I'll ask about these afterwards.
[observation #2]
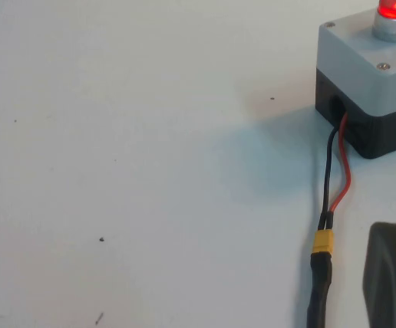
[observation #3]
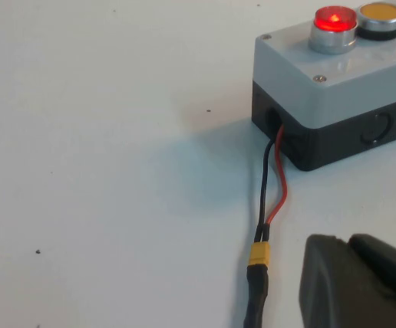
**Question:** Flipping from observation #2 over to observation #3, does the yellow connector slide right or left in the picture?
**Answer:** Left

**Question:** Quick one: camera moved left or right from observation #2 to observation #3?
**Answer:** Right

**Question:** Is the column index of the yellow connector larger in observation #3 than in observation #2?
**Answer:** No

